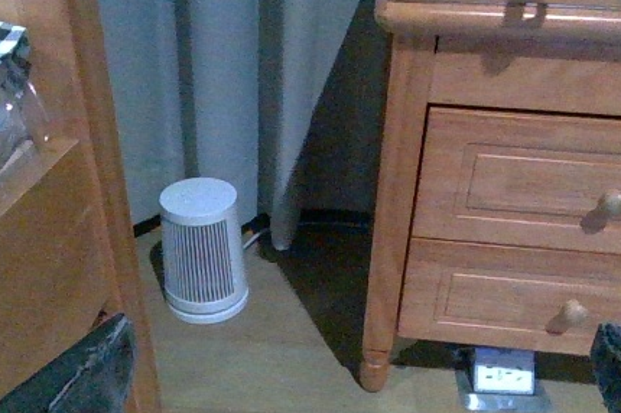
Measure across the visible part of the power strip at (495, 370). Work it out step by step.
True size ≈ 8.3 cm
Opposite edges: (472, 369), (534, 372)
Size in the image = √((534 − 472)² + (372 − 369)²) = 62 px
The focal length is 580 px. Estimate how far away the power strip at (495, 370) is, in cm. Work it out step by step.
Depth = focal length × true size ÷ size in the image = 580 × 8.3 ÷ 62 = 77.6 cm
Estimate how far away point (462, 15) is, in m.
0.477
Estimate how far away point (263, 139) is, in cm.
92.8
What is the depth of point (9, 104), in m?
0.408
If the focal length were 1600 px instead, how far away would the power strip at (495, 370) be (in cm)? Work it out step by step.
Depth = focal length × true size ÷ size in the image = 1600 × 8.3 ÷ 62 = 214.2 cm
